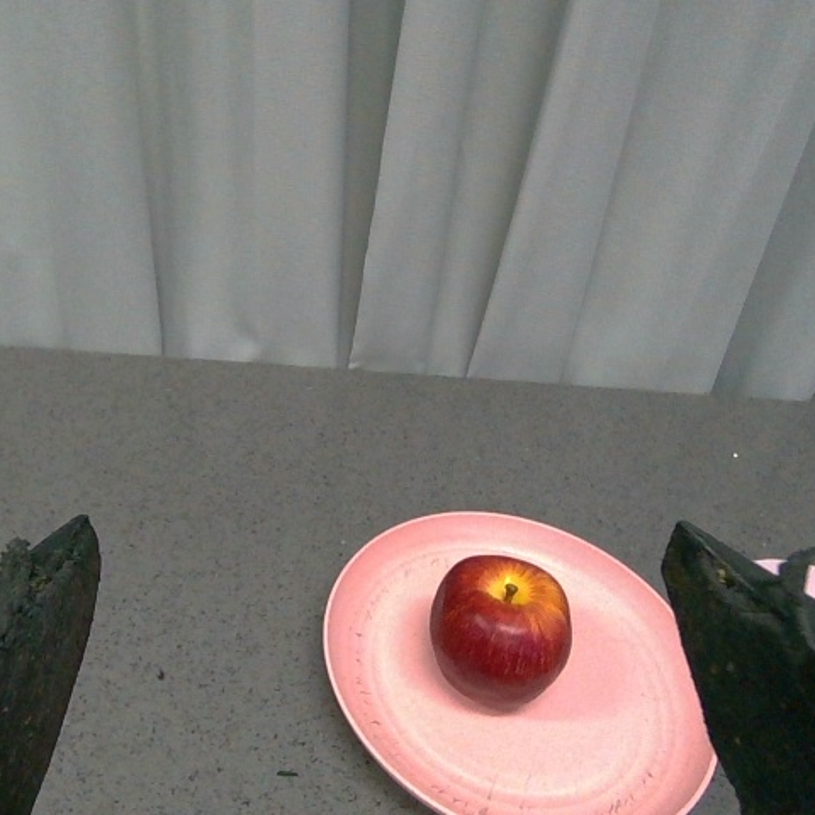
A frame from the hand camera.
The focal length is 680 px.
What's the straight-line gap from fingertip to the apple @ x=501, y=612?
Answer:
28.8 cm.
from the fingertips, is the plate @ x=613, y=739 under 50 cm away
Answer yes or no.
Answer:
Yes.
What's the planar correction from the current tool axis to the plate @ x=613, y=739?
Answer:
Right 15.8 cm / down 27.6 cm.
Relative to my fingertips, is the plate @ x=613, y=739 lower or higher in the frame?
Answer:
Lower.
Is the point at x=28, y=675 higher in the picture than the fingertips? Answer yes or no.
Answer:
No.
